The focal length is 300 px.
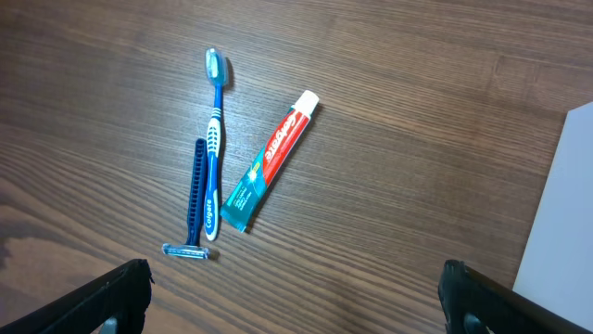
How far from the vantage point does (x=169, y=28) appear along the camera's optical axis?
333 millimetres

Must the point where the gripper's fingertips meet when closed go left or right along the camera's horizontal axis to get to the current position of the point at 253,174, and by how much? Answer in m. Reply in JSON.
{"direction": "left", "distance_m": 0.039}

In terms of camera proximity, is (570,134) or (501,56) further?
(501,56)

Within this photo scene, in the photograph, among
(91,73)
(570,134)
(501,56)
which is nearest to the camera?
(570,134)

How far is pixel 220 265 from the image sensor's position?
285 millimetres

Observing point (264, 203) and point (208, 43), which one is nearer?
point (264, 203)

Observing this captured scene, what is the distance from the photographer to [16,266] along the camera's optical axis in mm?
309

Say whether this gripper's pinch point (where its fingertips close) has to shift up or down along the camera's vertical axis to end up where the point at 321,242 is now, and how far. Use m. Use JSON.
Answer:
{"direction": "down", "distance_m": 0.035}

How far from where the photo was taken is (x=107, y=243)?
30.1 centimetres

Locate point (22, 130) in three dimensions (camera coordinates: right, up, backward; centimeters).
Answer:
(-30.7, 4.2, -33.3)

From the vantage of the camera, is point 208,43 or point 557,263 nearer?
point 557,263

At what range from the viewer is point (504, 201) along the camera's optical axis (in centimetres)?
26.6

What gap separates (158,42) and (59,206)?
0.205 m

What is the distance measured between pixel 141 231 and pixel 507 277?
13.42 inches

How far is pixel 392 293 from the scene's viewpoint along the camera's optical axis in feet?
0.869

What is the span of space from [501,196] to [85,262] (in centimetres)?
40.4

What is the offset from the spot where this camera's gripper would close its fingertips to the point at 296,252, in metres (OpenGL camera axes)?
(0.001, -0.045, -0.184)

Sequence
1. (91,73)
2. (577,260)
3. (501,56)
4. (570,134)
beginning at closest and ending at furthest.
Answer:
(577,260) < (570,134) < (501,56) < (91,73)

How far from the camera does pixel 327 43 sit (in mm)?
309

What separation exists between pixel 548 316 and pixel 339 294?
0.226 meters

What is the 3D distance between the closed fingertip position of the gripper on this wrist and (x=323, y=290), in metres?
0.194

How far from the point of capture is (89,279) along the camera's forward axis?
0.298 meters

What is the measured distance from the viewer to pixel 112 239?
0.301 metres

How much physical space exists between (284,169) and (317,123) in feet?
0.180

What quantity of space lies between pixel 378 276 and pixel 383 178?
0.288 feet

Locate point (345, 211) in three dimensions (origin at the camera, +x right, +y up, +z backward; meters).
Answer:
(0.045, -0.041, -0.280)

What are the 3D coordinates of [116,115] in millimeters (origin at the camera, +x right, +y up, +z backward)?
(-195, 57, -323)
